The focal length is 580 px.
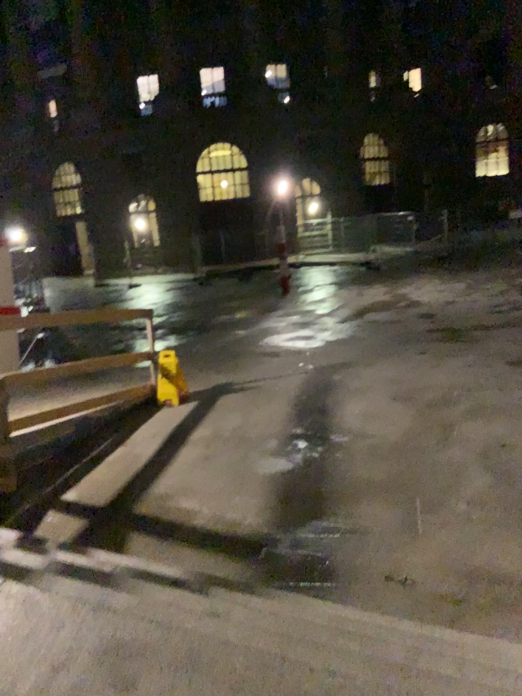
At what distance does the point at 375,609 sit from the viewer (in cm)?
310

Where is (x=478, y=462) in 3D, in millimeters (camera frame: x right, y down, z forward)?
(1791, 998, 4777)

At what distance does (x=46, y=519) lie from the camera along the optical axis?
174 inches

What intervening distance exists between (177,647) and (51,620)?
50cm

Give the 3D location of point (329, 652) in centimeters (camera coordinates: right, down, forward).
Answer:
(23, 103, 192)

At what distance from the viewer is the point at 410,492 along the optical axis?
14.4 ft

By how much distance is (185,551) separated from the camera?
3.76m

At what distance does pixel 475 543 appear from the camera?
365 centimetres

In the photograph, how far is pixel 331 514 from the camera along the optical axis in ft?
13.7

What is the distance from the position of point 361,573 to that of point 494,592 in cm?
73

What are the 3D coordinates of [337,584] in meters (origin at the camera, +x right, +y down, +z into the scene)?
(0.44, 1.40, 3.34)

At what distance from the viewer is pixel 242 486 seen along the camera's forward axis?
15.4 ft

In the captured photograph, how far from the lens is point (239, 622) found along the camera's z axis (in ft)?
7.33

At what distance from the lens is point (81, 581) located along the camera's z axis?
262cm
